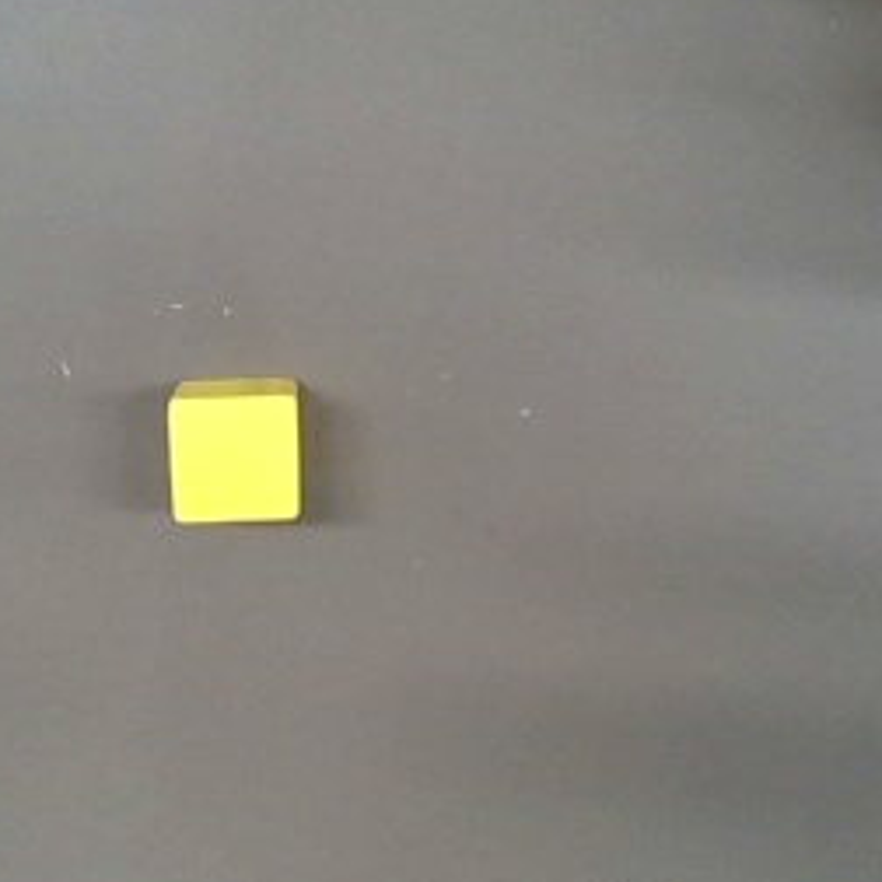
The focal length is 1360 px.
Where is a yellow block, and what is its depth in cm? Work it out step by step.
Pixel: (236, 453)
Opposite edges: (236, 379), (236, 523)
Apparent size = 523 - 379 = 144 px
True size ≈ 5.6 cm
Distance from the camera = focal length · true size / apparent size = 1360 · 5.6 / 144 = 52.9 cm
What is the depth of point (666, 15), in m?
0.534
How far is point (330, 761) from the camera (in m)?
0.594
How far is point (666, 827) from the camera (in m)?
0.595
